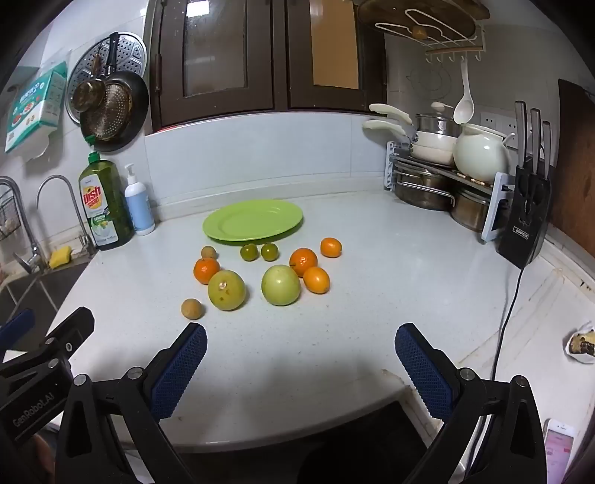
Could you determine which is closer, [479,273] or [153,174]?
[479,273]

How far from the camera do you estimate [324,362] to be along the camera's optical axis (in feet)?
0.704

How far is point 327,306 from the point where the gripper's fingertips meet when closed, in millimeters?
160

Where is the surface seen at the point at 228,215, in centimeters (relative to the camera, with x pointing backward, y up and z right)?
(-52.4, 9.6, -17.2)

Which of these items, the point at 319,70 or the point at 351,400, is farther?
the point at 319,70

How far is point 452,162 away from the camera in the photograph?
481mm

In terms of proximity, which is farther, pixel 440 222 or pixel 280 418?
pixel 440 222

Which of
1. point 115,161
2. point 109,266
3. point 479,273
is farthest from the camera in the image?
point 115,161

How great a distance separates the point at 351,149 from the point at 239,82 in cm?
40.1

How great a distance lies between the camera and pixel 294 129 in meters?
0.563

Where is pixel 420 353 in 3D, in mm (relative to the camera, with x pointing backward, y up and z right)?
(-77, -39, 48)

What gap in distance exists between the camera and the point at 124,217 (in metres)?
0.443

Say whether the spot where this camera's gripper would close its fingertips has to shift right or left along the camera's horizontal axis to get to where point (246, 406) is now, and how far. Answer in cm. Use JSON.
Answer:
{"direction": "left", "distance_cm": 5.1}

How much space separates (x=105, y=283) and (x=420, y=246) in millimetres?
625

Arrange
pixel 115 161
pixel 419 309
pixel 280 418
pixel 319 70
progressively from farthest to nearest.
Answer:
pixel 319 70 > pixel 115 161 > pixel 419 309 > pixel 280 418

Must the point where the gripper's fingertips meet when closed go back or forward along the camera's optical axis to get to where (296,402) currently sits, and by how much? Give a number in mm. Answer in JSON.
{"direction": "forward", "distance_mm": 49}

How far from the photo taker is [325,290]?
0.295 meters

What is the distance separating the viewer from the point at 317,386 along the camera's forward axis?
7.54 inches

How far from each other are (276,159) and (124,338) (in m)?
0.554

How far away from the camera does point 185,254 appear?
402mm

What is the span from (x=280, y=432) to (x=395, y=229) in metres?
0.436

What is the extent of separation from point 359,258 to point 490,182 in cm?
38.1

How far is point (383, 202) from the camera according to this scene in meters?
0.615

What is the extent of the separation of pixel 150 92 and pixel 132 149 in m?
0.180

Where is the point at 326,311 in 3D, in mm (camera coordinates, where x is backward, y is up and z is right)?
(-278, -68, 32)

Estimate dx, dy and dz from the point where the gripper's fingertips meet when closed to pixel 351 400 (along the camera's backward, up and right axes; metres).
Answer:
(-0.047, -0.095, 0.046)

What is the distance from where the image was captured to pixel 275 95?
1.802 ft
